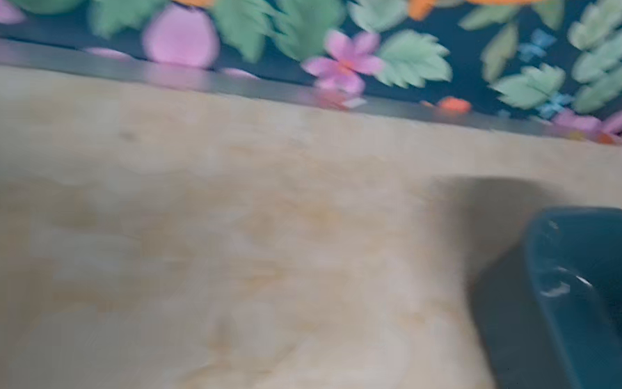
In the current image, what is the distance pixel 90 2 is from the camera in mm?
310

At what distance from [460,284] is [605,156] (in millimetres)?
323

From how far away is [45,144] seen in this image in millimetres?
270

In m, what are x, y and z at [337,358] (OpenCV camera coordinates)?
(0.015, 0.088, 0.257)

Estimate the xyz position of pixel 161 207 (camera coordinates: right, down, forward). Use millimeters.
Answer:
(-83, 9, 271)

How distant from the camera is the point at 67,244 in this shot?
0.785 feet

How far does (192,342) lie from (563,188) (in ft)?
1.287

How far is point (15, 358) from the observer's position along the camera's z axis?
7.99 inches

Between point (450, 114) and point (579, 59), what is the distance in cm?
12.9

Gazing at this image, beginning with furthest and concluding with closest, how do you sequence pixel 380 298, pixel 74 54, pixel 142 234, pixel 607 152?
pixel 607 152 → pixel 74 54 → pixel 380 298 → pixel 142 234

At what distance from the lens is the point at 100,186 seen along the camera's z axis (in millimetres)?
265

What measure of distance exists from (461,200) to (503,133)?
126 millimetres

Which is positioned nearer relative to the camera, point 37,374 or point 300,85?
point 37,374

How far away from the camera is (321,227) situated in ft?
1.003

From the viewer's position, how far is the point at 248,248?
10.86 inches

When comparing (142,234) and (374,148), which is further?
(374,148)

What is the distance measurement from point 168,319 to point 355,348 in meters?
0.106

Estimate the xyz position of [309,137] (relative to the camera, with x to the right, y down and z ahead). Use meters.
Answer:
(-0.001, -0.036, 0.350)

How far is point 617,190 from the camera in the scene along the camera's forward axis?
1.641 ft

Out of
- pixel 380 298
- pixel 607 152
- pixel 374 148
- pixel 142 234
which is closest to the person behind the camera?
pixel 142 234

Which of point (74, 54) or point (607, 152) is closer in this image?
point (74, 54)

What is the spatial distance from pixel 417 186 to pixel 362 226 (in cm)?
7.1

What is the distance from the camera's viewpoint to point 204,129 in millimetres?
317
